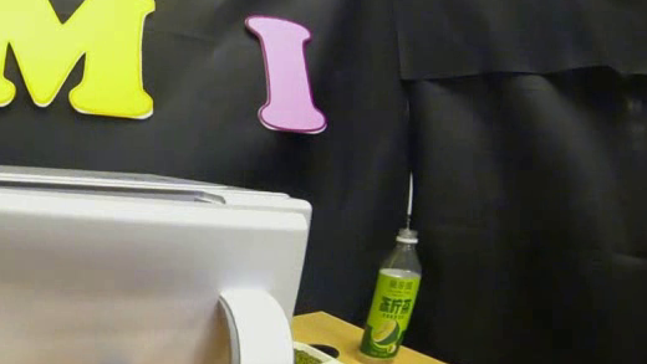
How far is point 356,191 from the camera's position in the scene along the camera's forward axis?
883mm

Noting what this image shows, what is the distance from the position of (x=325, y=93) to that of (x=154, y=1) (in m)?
0.396

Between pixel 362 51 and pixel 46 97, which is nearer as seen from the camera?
pixel 46 97

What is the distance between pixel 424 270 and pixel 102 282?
0.941 metres

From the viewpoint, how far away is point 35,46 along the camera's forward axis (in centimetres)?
43.8

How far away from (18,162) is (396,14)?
3.401 feet

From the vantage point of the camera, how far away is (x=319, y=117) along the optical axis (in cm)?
80.2

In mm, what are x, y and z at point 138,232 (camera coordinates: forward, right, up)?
(120, -61, -19)

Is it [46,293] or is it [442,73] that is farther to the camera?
[442,73]

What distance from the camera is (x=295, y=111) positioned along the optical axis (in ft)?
2.495

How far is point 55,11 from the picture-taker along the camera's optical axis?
0.461 meters

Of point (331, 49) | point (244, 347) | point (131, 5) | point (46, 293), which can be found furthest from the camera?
point (331, 49)

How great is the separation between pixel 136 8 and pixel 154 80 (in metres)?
0.153

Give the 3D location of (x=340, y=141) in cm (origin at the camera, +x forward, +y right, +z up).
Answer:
(85.3, 3.9, 9.6)

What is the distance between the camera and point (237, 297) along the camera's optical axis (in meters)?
0.143

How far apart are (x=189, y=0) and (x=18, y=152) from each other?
433 millimetres

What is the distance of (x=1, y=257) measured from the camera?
9.0cm

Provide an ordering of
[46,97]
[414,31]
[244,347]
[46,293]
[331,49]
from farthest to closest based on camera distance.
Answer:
[414,31] → [331,49] → [46,97] → [244,347] → [46,293]

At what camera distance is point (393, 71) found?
1.013m

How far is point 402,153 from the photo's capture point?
39.91 inches

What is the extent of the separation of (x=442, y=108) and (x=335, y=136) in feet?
1.106

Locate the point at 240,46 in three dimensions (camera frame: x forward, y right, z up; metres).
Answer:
(0.689, -0.131, 0.282)

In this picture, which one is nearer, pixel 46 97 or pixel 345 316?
pixel 46 97
